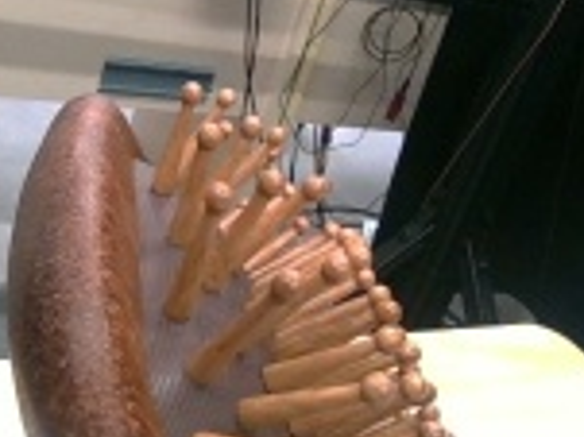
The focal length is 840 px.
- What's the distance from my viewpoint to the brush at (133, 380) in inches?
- Approx. 2.8 in.
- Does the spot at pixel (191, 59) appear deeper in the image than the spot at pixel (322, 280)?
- Yes.
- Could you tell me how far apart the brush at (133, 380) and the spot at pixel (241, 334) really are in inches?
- Approx. 0.4 in.
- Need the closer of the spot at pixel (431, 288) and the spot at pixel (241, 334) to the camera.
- The spot at pixel (241, 334).
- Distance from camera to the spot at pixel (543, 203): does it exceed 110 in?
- No.
